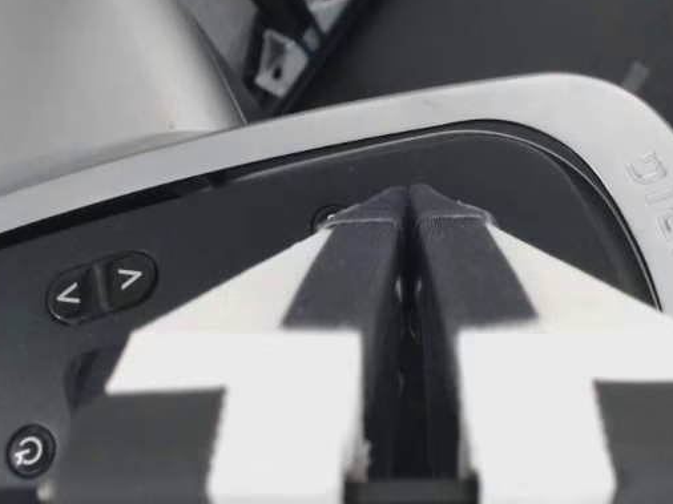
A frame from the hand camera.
Side to side, the width of one of the arrow buttons is about 1 cm.
The overall length of one of the arrow buttons works out to 2 cm.
